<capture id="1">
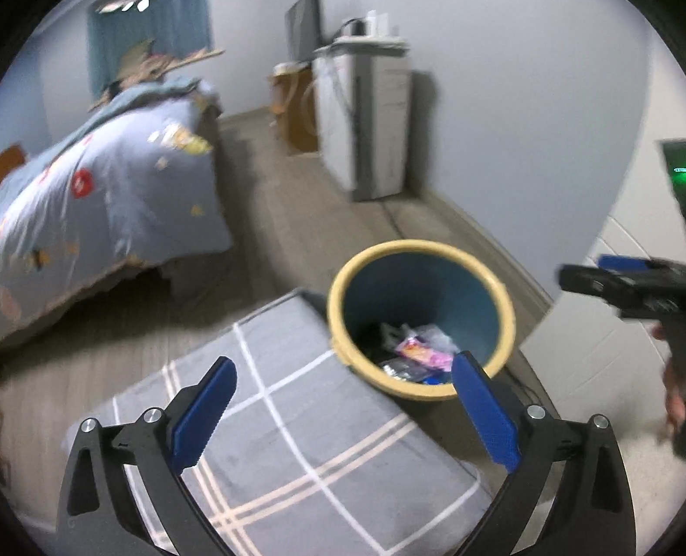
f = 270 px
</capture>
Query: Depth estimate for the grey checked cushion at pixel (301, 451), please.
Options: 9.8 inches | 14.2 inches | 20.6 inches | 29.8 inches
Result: 9.8 inches
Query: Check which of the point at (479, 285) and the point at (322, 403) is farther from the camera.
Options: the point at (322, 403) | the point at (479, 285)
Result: the point at (479, 285)
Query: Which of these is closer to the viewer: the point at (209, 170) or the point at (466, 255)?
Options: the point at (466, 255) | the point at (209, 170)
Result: the point at (466, 255)
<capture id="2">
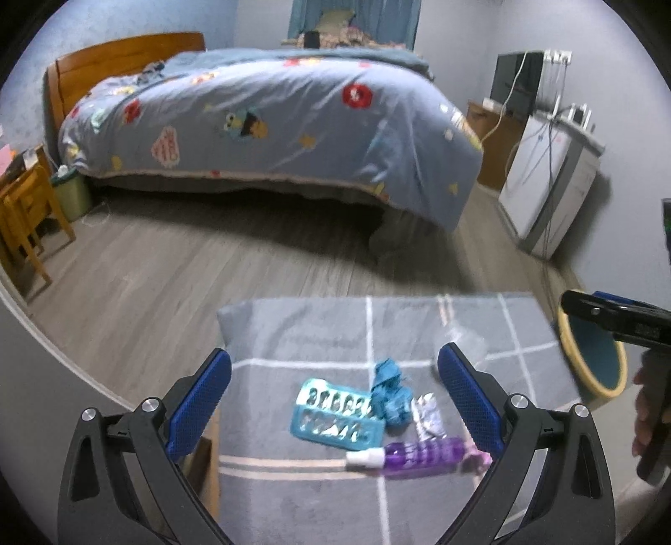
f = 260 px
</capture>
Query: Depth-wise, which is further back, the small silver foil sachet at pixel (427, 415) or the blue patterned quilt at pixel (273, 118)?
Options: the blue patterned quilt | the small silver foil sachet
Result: the blue patterned quilt
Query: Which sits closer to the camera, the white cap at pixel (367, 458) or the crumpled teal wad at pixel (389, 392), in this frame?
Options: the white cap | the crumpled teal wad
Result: the white cap
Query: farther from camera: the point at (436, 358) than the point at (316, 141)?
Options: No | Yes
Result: No
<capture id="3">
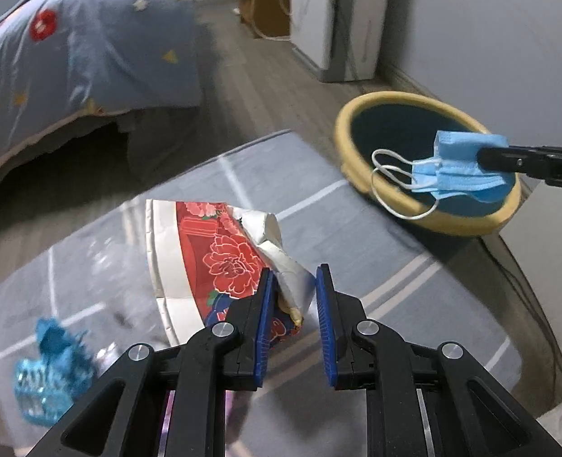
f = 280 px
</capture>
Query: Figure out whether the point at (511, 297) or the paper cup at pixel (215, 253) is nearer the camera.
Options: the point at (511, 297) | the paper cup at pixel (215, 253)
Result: the paper cup at pixel (215, 253)
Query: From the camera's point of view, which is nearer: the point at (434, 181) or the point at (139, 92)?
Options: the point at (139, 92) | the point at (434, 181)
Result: the point at (434, 181)
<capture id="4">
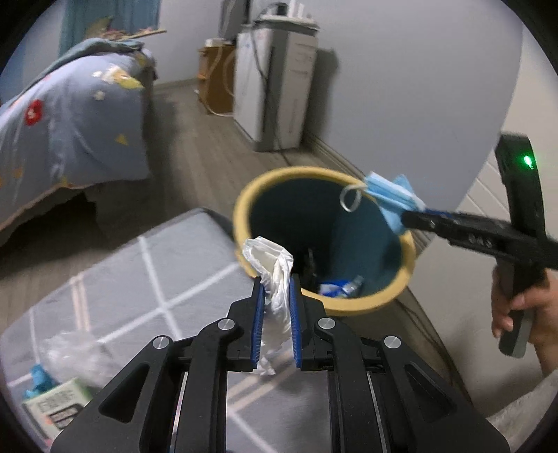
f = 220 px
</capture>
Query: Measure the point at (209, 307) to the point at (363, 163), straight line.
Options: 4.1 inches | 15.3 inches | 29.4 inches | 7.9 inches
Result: 29.4 inches
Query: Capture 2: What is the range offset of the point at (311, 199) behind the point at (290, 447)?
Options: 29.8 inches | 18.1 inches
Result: 29.8 inches
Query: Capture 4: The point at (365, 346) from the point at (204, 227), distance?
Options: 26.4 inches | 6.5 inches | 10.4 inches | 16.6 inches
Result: 10.4 inches
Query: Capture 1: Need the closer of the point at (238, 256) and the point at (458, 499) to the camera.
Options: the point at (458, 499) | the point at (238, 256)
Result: the point at (458, 499)
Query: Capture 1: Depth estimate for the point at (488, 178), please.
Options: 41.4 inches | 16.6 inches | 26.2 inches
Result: 26.2 inches
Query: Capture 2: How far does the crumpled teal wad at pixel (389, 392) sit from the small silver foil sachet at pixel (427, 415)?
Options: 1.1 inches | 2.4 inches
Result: 2.4 inches
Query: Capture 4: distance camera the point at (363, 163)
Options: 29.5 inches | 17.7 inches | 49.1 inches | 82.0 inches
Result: 29.5 inches
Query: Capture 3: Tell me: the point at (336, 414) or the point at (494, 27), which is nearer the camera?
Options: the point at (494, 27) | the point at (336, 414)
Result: the point at (336, 414)
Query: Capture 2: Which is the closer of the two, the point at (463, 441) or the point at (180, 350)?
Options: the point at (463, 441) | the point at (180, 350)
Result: the point at (463, 441)
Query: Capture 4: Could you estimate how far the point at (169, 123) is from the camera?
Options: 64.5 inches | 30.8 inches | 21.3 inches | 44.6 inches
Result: 44.6 inches
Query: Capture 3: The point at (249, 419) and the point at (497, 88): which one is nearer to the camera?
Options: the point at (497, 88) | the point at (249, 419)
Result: the point at (249, 419)
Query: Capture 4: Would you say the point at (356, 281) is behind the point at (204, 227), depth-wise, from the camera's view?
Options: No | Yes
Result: Yes
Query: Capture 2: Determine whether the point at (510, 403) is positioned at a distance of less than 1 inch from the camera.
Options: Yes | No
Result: No
